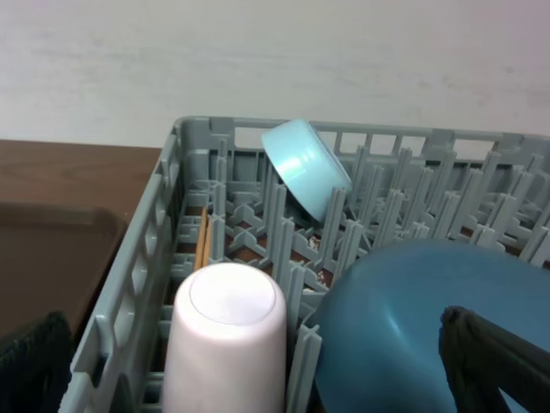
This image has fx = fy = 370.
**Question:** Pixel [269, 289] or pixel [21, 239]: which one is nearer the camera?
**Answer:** pixel [269, 289]

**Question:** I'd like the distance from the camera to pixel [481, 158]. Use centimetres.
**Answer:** 52.1

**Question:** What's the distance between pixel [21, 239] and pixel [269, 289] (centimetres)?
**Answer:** 31.4

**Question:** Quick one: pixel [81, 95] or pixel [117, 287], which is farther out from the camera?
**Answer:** pixel [81, 95]

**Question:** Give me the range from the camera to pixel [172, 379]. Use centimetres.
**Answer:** 18.4

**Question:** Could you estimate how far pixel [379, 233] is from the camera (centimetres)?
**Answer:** 38.1

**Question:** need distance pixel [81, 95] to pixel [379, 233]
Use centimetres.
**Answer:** 47.8

